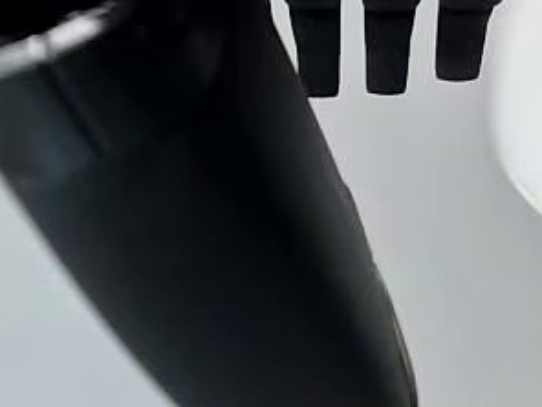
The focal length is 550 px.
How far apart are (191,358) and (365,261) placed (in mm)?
27

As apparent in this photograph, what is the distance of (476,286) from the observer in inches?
19.99

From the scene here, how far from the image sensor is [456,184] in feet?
1.686

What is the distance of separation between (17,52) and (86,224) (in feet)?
0.061

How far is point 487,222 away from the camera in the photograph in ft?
1.677

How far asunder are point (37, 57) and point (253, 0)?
2.2cm

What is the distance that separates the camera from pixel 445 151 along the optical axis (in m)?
0.516

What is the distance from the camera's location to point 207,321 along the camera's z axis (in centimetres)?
7.0

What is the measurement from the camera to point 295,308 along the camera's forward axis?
7.2cm

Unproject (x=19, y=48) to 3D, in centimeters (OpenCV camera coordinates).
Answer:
(-2.2, -1.4, 5.0)

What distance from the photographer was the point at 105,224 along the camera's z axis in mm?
60

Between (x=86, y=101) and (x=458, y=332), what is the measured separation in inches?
20.01

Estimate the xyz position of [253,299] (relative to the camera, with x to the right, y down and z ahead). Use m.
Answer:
(-0.002, 0.012, 0.069)

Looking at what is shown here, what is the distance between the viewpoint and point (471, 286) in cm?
50.8

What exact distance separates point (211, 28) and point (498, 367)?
52.4 centimetres

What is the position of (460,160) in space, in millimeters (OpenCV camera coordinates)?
(182, -41, 515)

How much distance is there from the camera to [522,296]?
505 millimetres
